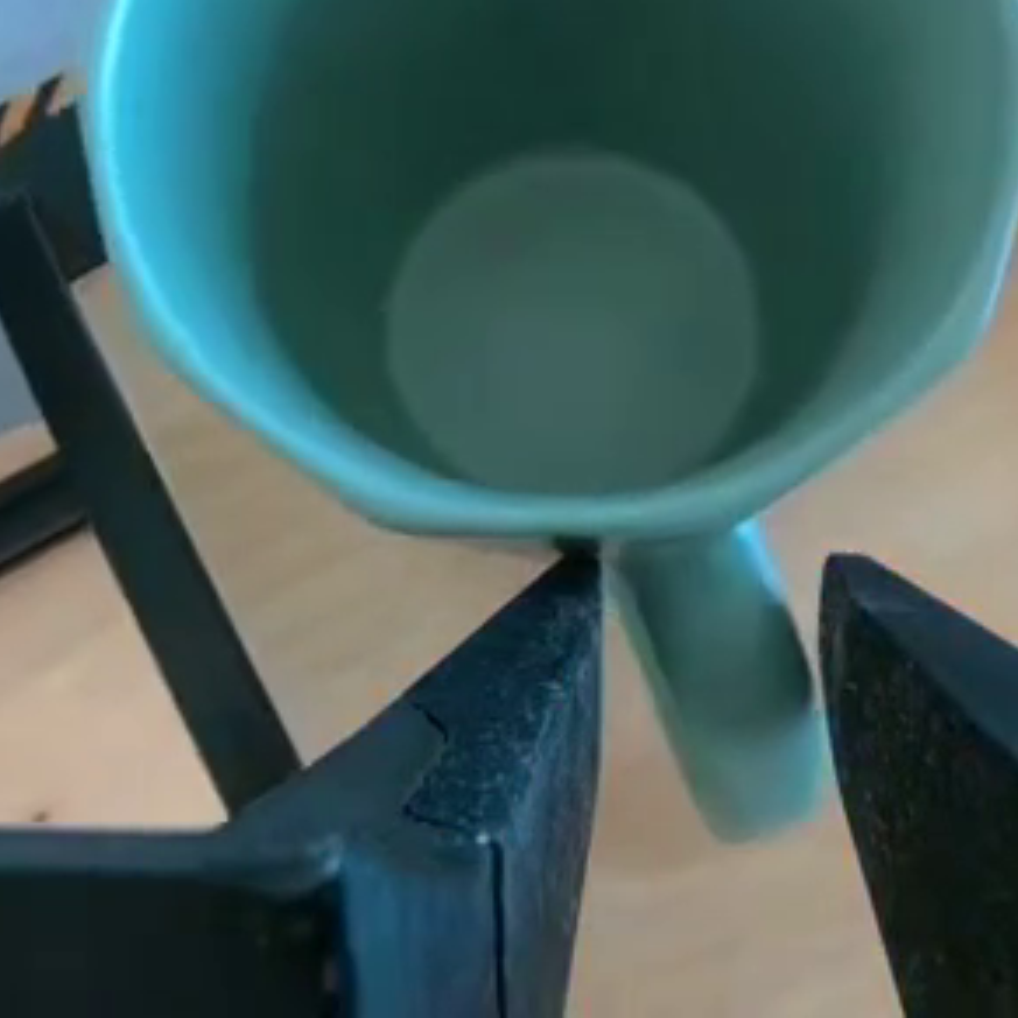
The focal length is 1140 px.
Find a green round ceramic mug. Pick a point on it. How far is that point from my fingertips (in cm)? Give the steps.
Where the fingertips would meet: pixel (705, 598), depth ≈ 11.0 cm
Green round ceramic mug: pixel (564, 124), depth ≈ 15.1 cm
Forward = object depth - fingertip depth = 15.1 - 11.0 = 4.1 cm
Right of the fingertips ≈ -1.5 cm
Down from the fingertips ≈ -5.6 cm
Straight-line distance = √(forward² + right² + down²) = √(4.1² + (-1.5)² + (-5.6)²) = 7.1 cm
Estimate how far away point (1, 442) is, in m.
0.333
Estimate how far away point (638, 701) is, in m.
0.183
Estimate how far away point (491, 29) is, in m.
0.135
